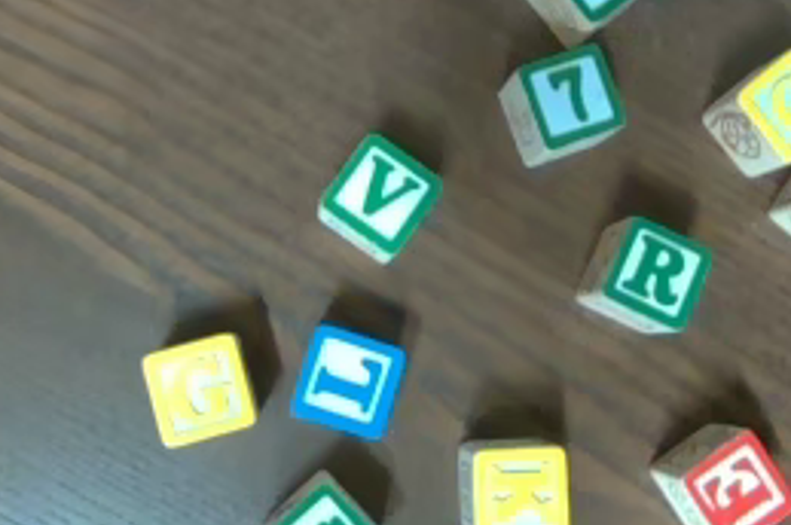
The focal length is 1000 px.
If you stood in front of the camera facing into its lens, which hand would be on the side of the yellow cube at (200, 383): right or left?
Answer: right
To drag the animal-picture cube at (560, 93) toward the centre of the photo, which way should it be pulled, right or left?
Answer: left
Which would survive longer if the image were gradually cropped from the right: the blue-faced cube at (355, 364) or the yellow cube at (200, 383)?
Answer: the yellow cube
To give the blue-faced cube at (355, 364) more sideways clearance from the animal-picture cube at (560, 93), which way should the blue-faced cube at (355, 364) be slid in the image, left or right?
Answer: left
